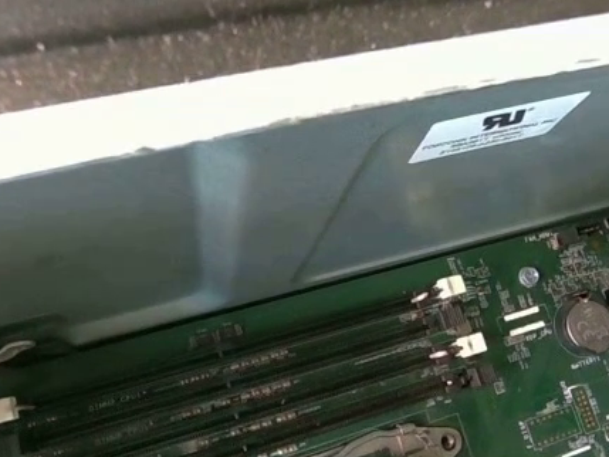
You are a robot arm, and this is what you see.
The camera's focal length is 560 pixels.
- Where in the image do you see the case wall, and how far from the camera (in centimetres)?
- (290, 226), 12.2 centimetres
